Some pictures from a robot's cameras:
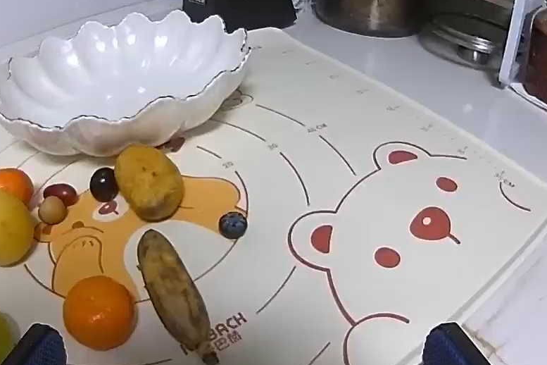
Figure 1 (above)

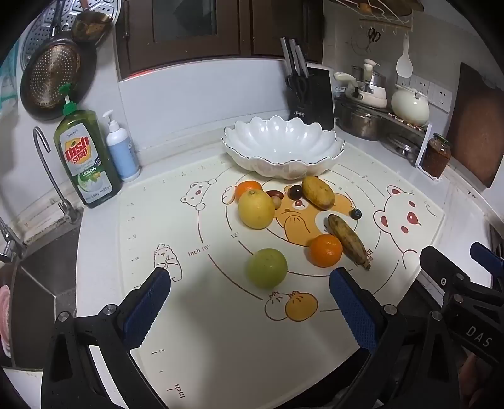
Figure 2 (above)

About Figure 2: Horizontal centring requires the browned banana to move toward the left.
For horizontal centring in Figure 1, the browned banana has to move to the right.
